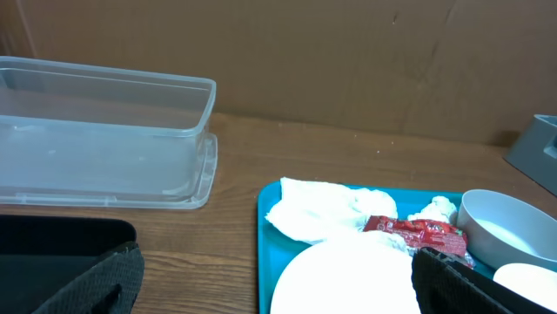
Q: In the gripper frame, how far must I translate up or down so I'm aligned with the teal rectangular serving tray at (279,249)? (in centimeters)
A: 15.0 centimeters down
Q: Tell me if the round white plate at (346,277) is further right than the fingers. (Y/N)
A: Y
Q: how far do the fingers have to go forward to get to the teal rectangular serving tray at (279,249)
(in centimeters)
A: 16.0 centimeters
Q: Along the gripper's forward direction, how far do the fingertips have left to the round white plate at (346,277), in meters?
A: 0.127 meters
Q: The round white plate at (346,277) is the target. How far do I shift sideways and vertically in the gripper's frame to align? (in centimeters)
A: 6.7 centimeters right; 15.6 centimeters down
